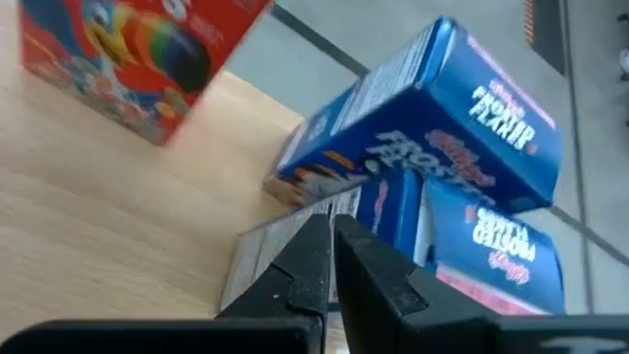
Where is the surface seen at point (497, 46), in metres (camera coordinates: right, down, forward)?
(1.139, -0.814, 2.559)

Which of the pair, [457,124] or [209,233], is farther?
[209,233]

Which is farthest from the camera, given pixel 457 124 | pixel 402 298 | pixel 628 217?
pixel 628 217

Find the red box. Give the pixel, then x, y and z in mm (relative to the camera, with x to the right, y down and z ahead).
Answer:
[141, 46], at (-62, -46, 142)

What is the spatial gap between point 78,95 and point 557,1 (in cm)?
399.1

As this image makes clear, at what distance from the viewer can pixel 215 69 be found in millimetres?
141

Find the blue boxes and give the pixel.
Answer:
(441, 120)

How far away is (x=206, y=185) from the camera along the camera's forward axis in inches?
8.19

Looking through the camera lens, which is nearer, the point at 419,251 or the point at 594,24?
the point at 419,251

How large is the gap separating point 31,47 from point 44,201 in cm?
6.3

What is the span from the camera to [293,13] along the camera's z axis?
1.699 metres

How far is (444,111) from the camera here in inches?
5.36

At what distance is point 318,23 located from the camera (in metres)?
1.766

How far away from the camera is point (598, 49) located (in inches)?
136.45

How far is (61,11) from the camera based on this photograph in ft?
0.456

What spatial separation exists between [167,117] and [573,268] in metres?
2.570

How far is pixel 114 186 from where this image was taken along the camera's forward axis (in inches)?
7.23

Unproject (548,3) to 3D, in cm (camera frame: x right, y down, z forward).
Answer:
(182.9, -136.2, 320.2)

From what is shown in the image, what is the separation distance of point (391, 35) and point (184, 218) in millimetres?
2004
